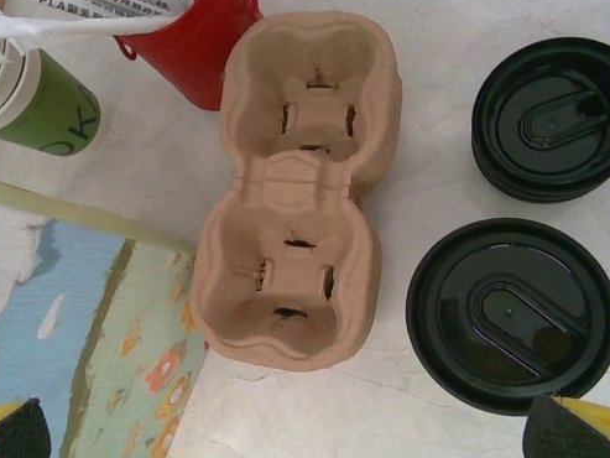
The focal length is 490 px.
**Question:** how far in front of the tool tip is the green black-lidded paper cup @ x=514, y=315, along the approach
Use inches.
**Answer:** 4.2 in forward.

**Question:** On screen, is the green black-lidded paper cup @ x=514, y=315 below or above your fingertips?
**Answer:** In the frame, the green black-lidded paper cup @ x=514, y=315 is above the fingertips.

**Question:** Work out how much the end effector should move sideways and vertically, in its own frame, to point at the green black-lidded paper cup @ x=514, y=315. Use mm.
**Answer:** You'd move 101 mm to the right and 49 mm down.

